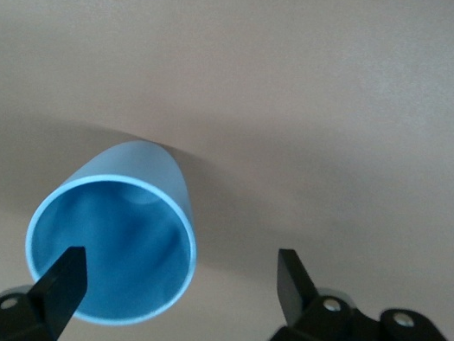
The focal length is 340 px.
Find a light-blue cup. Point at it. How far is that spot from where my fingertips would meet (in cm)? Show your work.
Where the fingertips would meet: pixel (185, 257), depth ≈ 16.4 cm
Light-blue cup: pixel (123, 207), depth ≈ 25.1 cm
Ahead = object depth − fingertip depth = 25.1 − 16.4 = 8.7 cm
Right of the fingertips ≈ -5.2 cm
Down from the fingertips ≈ -0.6 cm
Distance = √(ahead² + right² + down²) = √(8.7² + (-5.2)² + (-0.6)²) = 10.2 cm
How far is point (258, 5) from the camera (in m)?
0.226
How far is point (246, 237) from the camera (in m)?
0.268
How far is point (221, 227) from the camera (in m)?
0.265
